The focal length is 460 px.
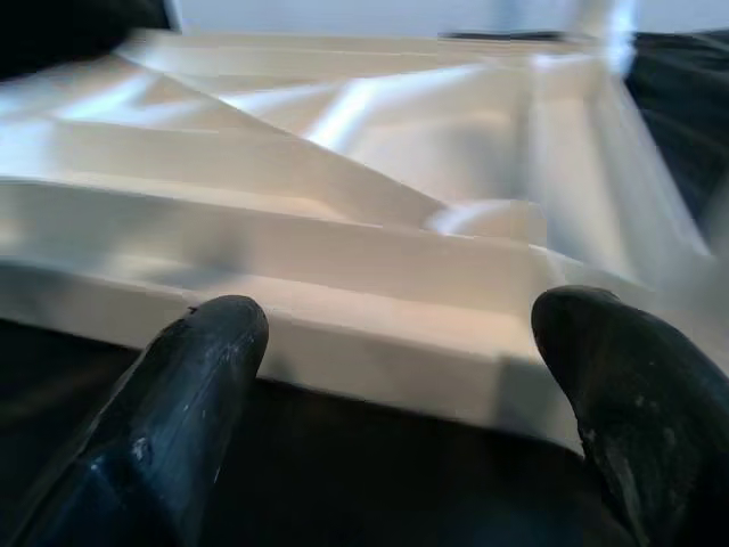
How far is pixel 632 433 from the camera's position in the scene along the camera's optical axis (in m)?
0.069

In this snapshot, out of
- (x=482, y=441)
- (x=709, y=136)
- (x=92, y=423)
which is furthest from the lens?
(x=709, y=136)

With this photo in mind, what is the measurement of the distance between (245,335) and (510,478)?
9.0 centimetres

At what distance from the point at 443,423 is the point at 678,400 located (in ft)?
0.298

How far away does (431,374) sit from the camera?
0.139 metres

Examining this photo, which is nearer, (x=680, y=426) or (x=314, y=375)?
(x=680, y=426)

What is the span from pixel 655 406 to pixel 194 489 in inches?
2.64

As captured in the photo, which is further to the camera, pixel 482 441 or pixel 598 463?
pixel 482 441

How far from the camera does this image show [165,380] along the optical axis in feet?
0.211

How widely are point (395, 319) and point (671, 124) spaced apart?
0.840 ft

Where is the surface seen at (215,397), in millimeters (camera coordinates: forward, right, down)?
(72, -23, 20)

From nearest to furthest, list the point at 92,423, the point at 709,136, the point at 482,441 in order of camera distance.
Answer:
the point at 92,423
the point at 482,441
the point at 709,136

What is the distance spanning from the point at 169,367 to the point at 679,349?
73 millimetres

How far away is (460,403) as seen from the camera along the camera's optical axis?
0.141 meters

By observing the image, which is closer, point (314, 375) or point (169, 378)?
point (169, 378)

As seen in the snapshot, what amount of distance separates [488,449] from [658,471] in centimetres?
7.7

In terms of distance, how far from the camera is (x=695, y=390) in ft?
0.195

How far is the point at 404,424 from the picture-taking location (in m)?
0.145

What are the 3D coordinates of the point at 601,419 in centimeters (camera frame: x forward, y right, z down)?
(7.6, 4.0, 2.5)

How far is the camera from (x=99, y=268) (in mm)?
169

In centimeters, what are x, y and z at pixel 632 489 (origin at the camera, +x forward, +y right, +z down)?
(6.7, 3.9, 3.2)

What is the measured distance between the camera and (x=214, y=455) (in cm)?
7.3

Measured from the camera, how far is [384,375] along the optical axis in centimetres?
14.4
